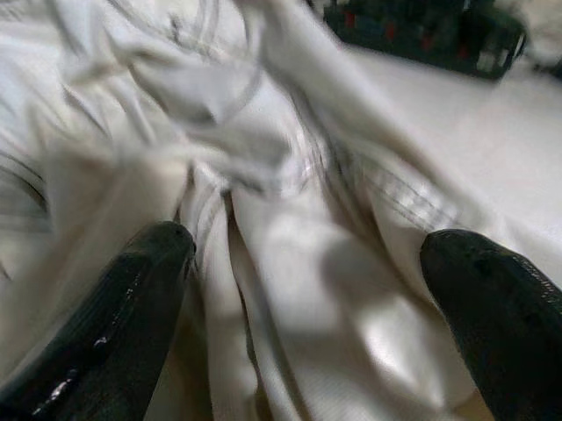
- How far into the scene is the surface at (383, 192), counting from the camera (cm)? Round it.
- 11 cm
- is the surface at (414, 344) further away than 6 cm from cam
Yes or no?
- yes
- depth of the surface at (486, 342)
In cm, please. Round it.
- 7 cm
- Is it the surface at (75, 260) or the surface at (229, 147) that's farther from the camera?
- the surface at (229, 147)
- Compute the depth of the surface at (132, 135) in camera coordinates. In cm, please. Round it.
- 14 cm
